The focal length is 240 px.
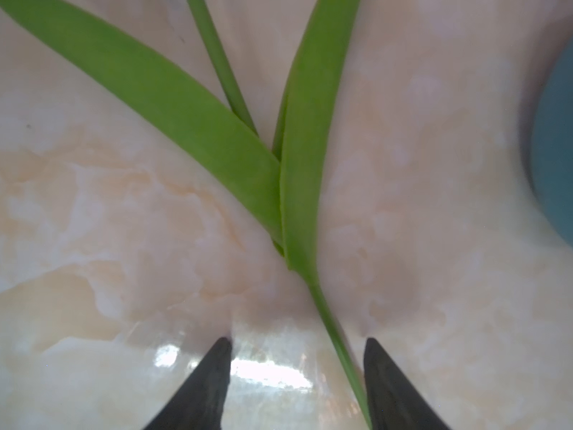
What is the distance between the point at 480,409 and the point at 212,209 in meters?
0.153

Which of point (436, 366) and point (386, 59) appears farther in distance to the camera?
point (436, 366)

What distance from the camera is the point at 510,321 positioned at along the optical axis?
0.350 feet

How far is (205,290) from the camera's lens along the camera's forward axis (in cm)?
9.4

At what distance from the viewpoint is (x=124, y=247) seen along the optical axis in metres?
0.089

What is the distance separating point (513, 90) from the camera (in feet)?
0.296

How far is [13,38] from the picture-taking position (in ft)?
0.253

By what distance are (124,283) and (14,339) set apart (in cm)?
4.5

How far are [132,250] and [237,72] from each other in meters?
0.070

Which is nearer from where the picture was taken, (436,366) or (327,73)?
(327,73)

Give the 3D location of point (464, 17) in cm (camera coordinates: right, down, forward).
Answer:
(6.5, -6.7, 8.5)

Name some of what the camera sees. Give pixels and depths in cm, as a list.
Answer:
- marbled desk [109, 223]: 8.8 cm

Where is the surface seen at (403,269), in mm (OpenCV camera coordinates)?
(49, 21, 99)

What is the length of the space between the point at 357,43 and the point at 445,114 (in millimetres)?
42

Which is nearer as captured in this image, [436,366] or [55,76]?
[55,76]

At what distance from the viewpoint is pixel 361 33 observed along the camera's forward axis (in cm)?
8.4

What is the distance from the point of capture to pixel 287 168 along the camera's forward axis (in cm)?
7.8

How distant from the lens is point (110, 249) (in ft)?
0.292
